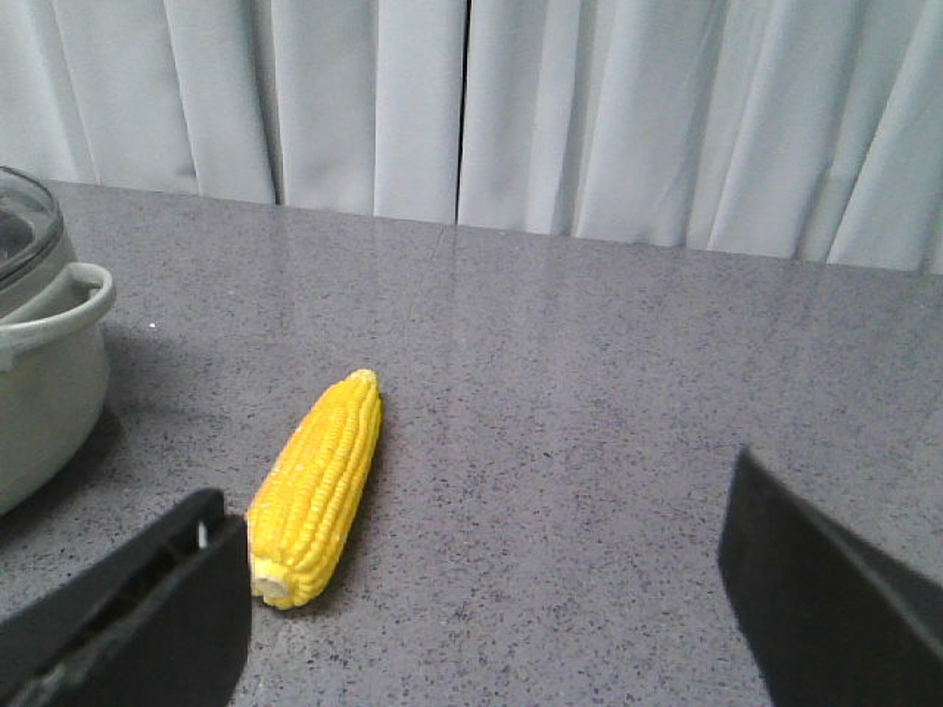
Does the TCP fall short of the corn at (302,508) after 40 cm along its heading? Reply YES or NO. NO
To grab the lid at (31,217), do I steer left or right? left
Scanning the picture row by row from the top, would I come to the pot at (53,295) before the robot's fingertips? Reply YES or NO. YES
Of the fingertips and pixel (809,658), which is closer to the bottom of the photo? pixel (809,658)
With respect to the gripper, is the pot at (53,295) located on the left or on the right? left
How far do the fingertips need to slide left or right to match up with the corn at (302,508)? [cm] left 8.4 cm
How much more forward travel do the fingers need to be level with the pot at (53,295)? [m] about 0.254 m
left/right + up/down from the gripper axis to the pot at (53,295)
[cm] left 21.4 cm and down 3.9 cm
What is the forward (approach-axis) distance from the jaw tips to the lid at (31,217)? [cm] about 30.8 cm
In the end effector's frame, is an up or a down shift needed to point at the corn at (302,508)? down
